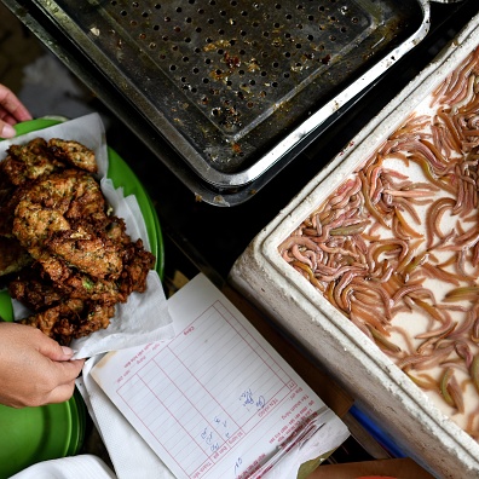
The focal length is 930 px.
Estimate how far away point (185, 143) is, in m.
0.95
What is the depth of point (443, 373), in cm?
88.6
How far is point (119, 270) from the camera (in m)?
0.98
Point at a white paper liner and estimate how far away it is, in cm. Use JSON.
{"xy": [139, 305], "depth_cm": 100.2}
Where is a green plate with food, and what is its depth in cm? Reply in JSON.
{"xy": [119, 182], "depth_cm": 104.5}
